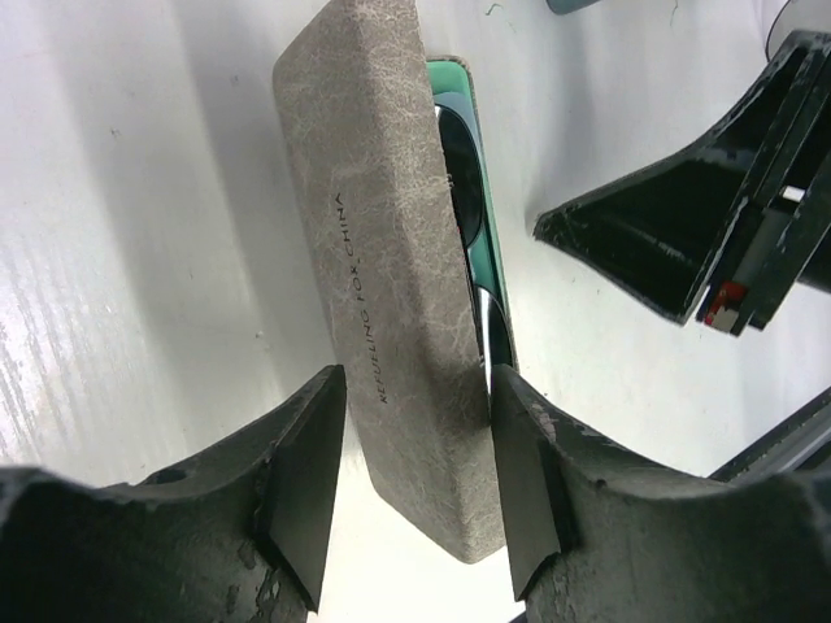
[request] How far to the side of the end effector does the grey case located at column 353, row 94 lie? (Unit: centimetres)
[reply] It comes to 1.4 centimetres to the left.
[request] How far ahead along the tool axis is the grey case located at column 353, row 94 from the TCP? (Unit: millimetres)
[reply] The grey case located at column 353, row 94: 39 millimetres.
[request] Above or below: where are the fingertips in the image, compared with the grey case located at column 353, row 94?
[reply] In the image, the fingertips are below the grey case located at column 353, row 94.
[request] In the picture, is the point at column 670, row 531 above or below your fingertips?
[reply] In the picture, the point at column 670, row 531 is below the fingertips.
